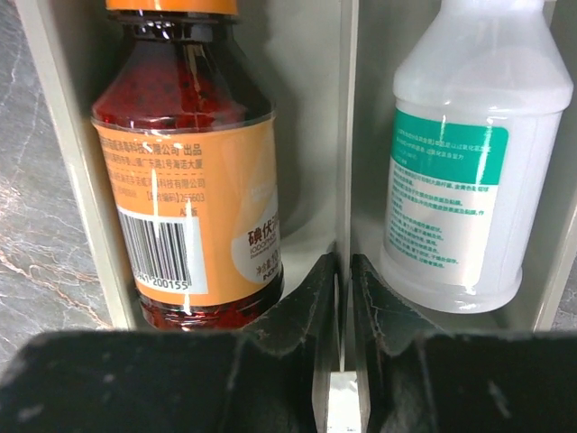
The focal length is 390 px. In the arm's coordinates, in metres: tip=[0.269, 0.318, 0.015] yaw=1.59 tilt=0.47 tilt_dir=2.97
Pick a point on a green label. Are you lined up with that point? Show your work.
Green label: pixel (453, 152)
Going straight down, the gripper lands at: (342, 261)
Gap right in the image ~ 0.026 m
Gap up in the image ~ 0.052 m
Image right, in the arm's axes = (cos(yaw), sin(yaw)) = (cos(1.59), sin(1.59)) = (-0.019, 1.000)
Image up, in the arm's axes = (-sin(yaw), cos(yaw)) = (-1.000, -0.019)
Move = gap right * image right + gap up * image up = 0.026 * (-0.019, 1.000) + 0.052 * (-1.000, -0.019) = (-0.052, 0.025) m
New position = tip + move = (0.269, 0.318) + (-0.052, 0.025) = (0.217, 0.343) m
Distance to move = sqrt((-0.052)**2 + 0.025**2) = 0.058 m
Lined up (within 0.02 m)? 0.058 >= 0.02, so no
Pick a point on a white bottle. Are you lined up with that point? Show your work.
White bottle: pixel (482, 83)
Going straight down, the gripper lands at: (342, 261)
Gap right in the image ~ 0.030 m
Gap up in the image ~ 0.068 m
Image right, in the arm's axes = (cos(yaw), sin(yaw)) = (cos(1.59), sin(1.59)) = (-0.019, 1.000)
Image up, in the arm's axes = (-sin(yaw), cos(yaw)) = (-1.000, -0.019)
Move = gap right * image right + gap up * image up = 0.030 * (-0.019, 1.000) + 0.068 * (-1.000, -0.019) = (-0.069, 0.029) m
New position = tip + move = (0.269, 0.318) + (-0.069, 0.029) = (0.200, 0.347) m
Distance to move = sqrt((-0.069)**2 + 0.029**2) = 0.075 m
Lined up (within 0.02 m)? 0.075 >= 0.02, so no
